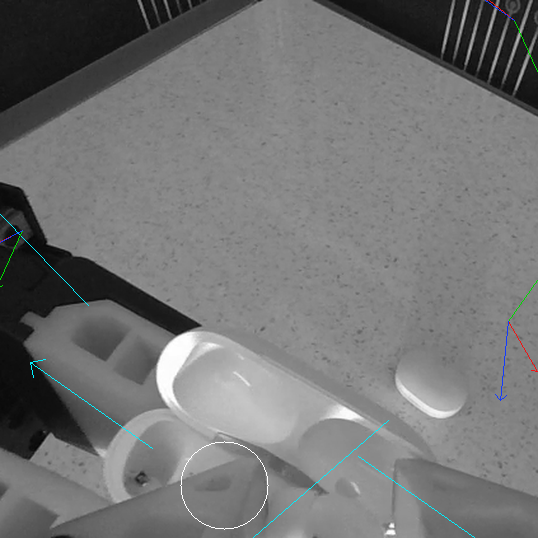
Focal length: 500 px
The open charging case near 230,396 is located 2.5 centimeters from the end effector's fingertips.
